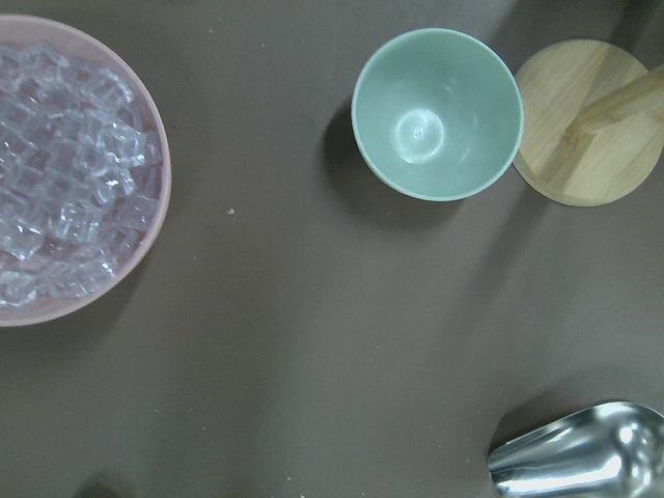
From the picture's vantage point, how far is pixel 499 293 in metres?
0.42

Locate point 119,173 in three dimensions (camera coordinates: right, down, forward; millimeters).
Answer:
(-151, -52, 340)

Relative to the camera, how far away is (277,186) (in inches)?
16.09

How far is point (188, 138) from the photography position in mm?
405

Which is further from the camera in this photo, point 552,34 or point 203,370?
point 552,34

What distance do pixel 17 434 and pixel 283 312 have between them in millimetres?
233

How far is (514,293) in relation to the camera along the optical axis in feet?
1.39

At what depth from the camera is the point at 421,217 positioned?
0.42 meters

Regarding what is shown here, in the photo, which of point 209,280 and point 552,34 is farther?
point 552,34

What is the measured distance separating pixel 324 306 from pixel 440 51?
22.8 centimetres

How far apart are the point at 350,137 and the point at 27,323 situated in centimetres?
27.7

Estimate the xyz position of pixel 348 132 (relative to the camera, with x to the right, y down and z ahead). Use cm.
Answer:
(1.3, -10.0, 41.6)

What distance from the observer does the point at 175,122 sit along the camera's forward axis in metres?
0.41

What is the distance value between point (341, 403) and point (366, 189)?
0.18 m

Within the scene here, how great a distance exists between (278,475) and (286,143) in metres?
0.28

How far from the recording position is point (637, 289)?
17.01 inches

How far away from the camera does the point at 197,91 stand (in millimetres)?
407

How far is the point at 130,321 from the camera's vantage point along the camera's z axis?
39.3cm

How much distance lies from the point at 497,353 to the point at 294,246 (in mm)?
200

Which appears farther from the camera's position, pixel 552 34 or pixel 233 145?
pixel 552 34

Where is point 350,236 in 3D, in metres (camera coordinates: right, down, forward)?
(0.015, -0.010, 0.412)
